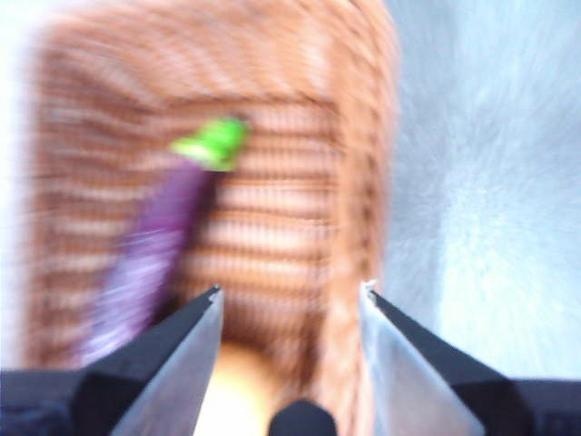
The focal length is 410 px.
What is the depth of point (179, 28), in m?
0.19
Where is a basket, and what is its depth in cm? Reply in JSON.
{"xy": [273, 182], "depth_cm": 23.8}
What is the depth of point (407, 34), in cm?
21.6
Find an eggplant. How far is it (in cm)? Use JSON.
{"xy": [150, 255], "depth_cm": 21.0}
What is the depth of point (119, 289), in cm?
21.4
